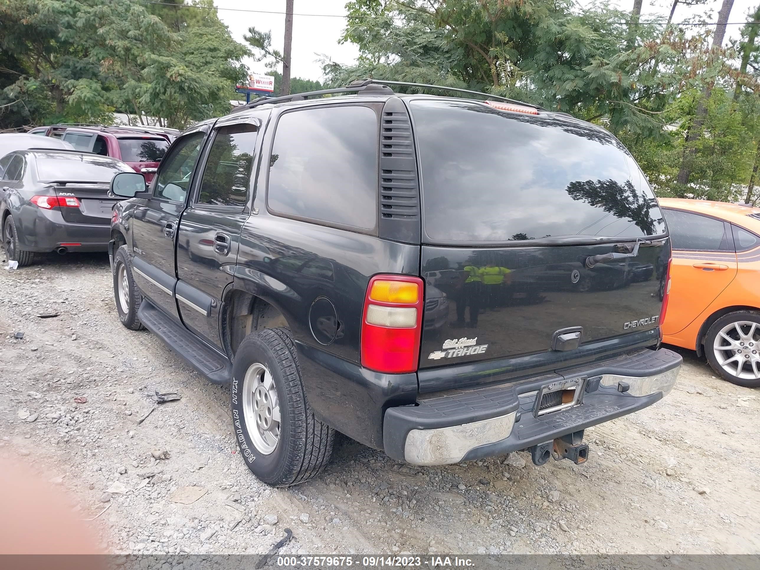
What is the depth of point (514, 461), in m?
3.537
